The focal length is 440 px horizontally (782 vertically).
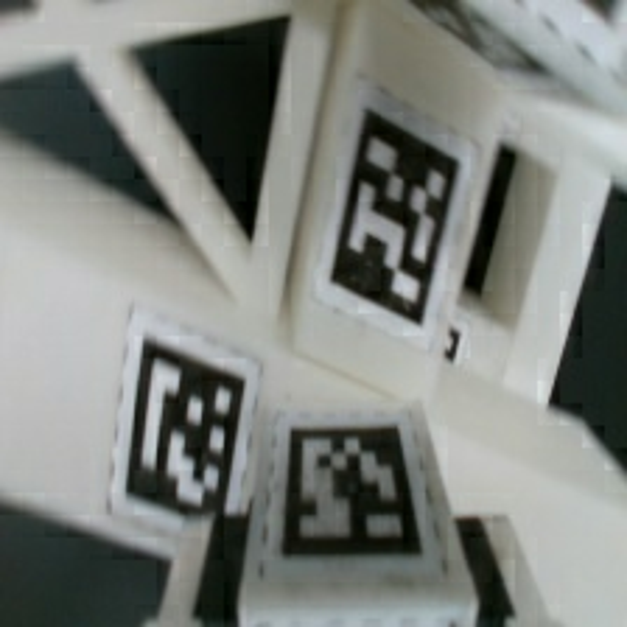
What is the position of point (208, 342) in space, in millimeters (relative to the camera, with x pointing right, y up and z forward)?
(-21, -4, 83)

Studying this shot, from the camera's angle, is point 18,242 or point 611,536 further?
point 611,536

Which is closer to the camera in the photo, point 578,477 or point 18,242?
point 18,242

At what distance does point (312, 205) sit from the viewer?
0.274 feet

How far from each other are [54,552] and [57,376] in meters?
0.143

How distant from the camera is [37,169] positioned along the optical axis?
0.093m

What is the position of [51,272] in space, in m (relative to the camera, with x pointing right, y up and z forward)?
(-0.046, 0.004, 0.077)

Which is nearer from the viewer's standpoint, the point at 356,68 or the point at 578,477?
the point at 356,68

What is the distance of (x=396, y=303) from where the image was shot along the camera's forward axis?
0.085 m

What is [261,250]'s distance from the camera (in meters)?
0.089

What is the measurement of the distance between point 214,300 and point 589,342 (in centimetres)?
18.2

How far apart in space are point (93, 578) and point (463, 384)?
0.173 m

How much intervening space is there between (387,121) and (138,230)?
54mm

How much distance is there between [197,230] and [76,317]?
0.023 meters

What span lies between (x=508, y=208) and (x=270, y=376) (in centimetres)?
13.5

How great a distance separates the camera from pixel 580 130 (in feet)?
0.269

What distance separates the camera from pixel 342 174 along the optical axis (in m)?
0.080

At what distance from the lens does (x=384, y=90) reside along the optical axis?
7.8cm

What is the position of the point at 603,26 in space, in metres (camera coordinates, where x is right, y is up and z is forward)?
(0.032, 0.018, 0.049)

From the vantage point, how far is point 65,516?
8.6cm

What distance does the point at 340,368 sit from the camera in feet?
0.284
